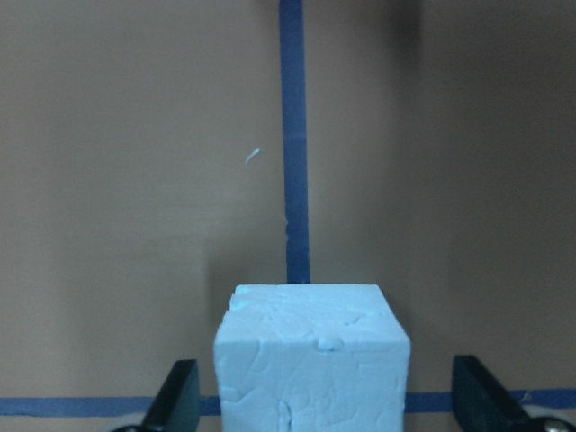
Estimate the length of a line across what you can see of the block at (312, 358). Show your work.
Actual size ≈ 5.8 cm
Endpoints: (215, 358), (409, 358)
Size in the image = 409 − 215 = 194 px
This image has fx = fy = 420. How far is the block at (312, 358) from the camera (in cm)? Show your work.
Depth = focal length × actual size ÷ size in the image = 420 × 5.8 ÷ 194 = 12.6 cm
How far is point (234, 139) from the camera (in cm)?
17.7
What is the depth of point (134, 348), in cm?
18.9
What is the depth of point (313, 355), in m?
0.12
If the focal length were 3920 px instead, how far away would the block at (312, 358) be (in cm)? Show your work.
Depth = focal length × actual size ÷ size in the image = 3920 × 5.8 ÷ 194 = 117.2 cm
